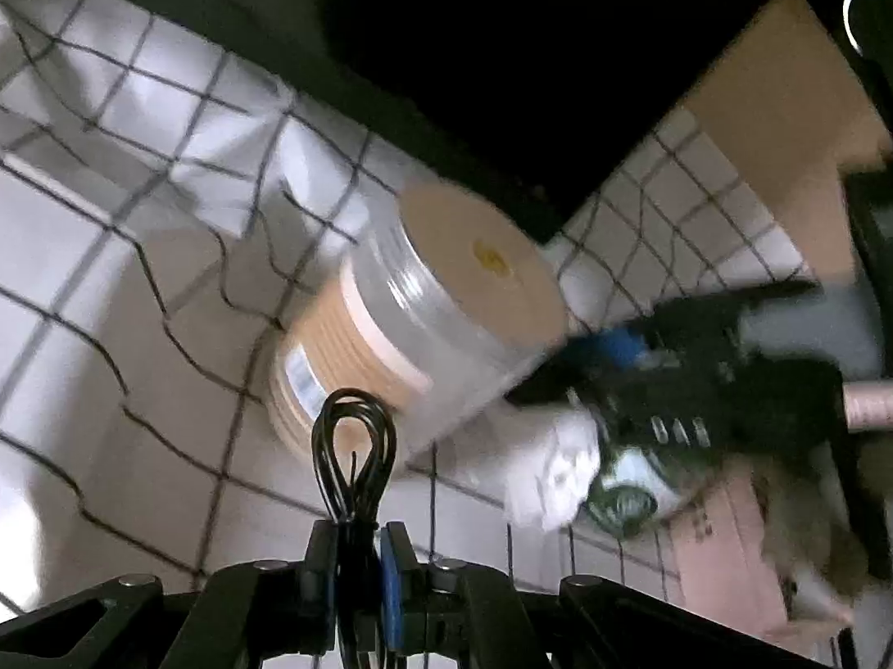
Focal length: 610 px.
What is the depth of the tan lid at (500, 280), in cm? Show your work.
Actual size ≈ 6.8 cm
Edge pixels: (421, 184), (553, 343)
Size in pixels = √((553 - 421)² + (343 - 184)²) = 207 px
Depth = focal length × actual size / size in pixels = 610 × 6.8 / 207 = 20.0 cm
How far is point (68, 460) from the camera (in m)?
0.151
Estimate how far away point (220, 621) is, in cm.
7.9
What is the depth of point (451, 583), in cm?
9.8
